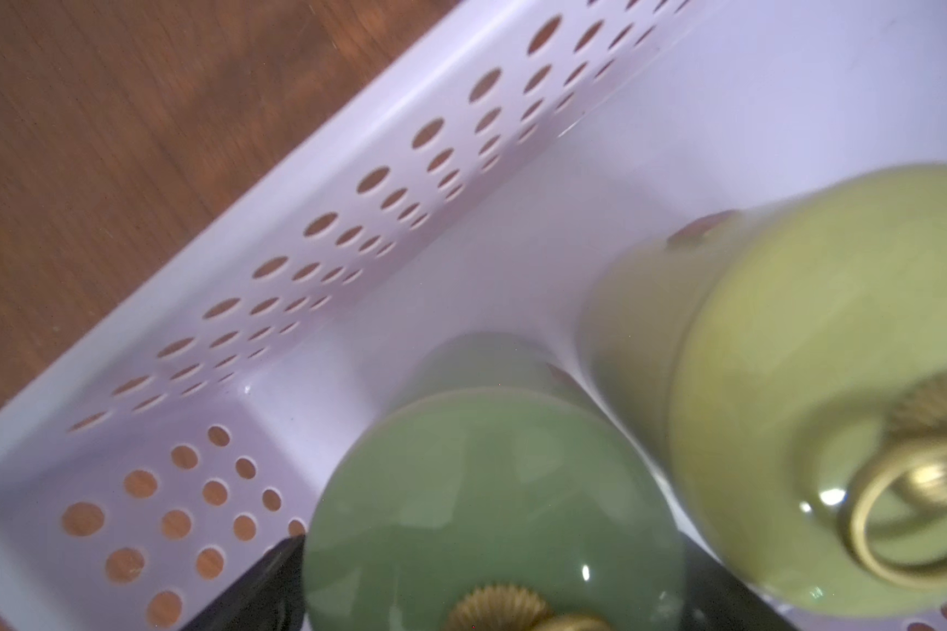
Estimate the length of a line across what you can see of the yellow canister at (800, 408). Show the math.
Real span ≈ 7.4 cm
Edges: (800, 197), (800, 608)
Span in the image = 608 - 197 = 411 px
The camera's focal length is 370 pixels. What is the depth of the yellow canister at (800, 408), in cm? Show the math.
Depth = focal length × real span / span in the image = 370 × 7.4 / 411 = 6.7 cm
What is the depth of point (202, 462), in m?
0.132
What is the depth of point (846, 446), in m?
0.060
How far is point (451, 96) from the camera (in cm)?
7.2
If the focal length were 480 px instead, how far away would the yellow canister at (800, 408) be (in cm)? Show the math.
Depth = focal length × real span / span in the image = 480 × 7.4 / 411 = 8.6 cm
